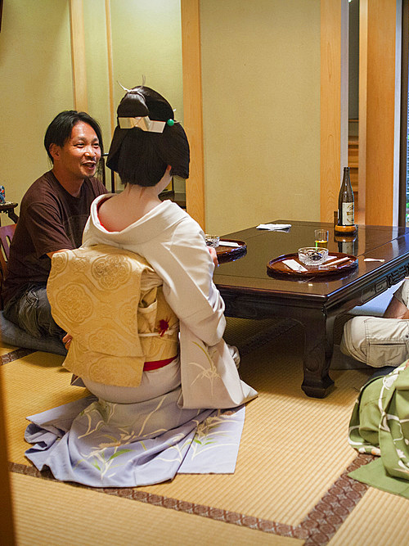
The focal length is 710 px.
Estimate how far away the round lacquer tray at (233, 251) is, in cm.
358.8
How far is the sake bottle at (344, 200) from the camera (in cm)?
418.8
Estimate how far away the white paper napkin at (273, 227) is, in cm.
450.4
